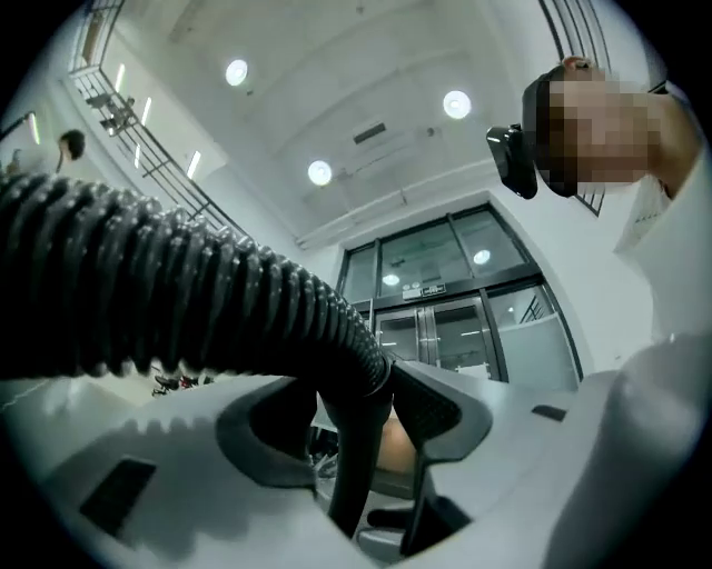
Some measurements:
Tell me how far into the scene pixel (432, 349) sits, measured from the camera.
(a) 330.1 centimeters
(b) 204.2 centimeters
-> b
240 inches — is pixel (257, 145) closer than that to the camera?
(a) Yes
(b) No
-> a
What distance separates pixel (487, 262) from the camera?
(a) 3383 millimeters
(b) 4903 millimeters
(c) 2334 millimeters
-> c
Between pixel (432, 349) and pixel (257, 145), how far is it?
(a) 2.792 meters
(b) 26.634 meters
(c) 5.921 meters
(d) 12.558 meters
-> c
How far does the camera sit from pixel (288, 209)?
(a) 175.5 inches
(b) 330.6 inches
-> a
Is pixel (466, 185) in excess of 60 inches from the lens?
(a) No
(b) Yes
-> b
